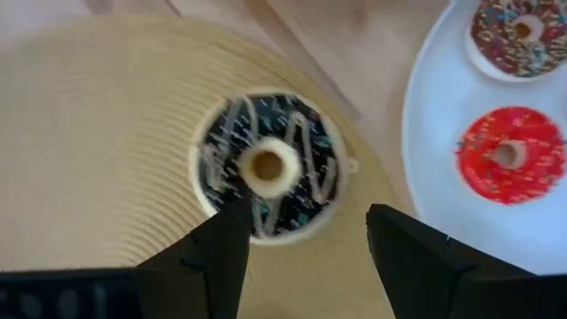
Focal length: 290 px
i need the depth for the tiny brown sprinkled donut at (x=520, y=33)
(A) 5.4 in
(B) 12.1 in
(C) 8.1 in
A
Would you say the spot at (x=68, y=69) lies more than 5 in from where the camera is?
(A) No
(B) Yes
B
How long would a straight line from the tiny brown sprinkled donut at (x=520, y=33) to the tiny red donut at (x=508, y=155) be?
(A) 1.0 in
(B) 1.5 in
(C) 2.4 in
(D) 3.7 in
C
